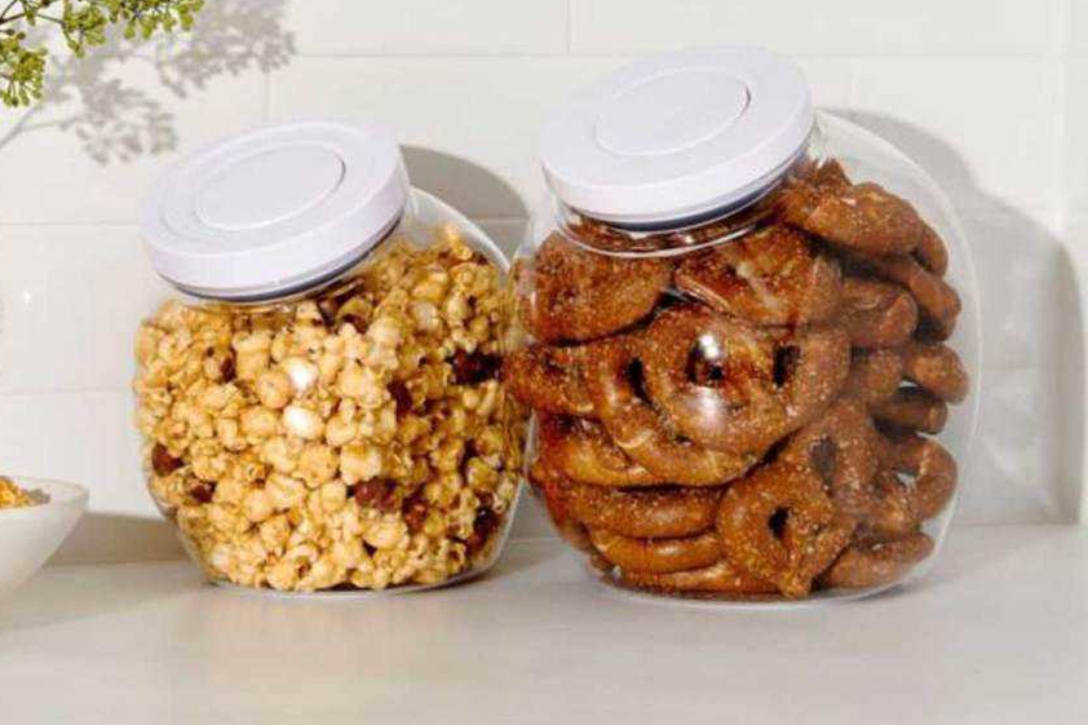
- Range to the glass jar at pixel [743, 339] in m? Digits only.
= 1.45
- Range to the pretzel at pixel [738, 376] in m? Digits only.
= 1.45
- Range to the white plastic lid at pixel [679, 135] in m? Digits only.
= 1.47
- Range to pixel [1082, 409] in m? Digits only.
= 1.77
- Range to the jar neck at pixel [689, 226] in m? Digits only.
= 1.45
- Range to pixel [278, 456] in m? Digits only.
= 1.50
